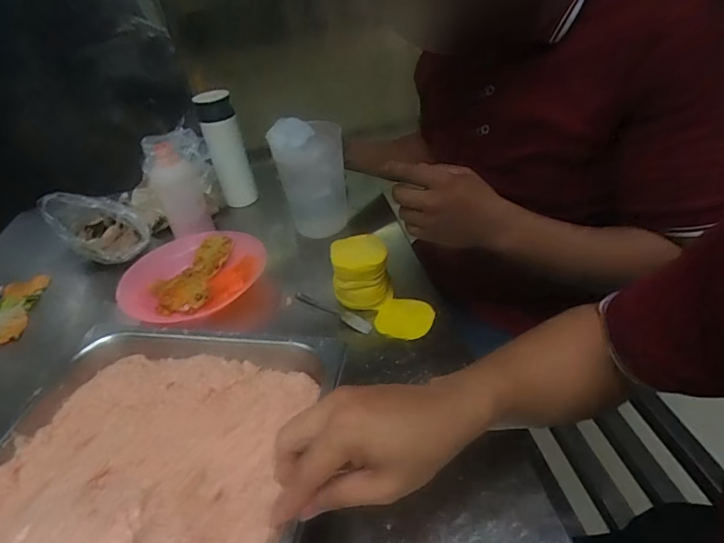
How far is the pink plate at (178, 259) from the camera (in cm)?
69.3
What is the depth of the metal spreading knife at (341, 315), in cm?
61.7
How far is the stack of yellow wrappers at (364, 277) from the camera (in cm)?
62.3
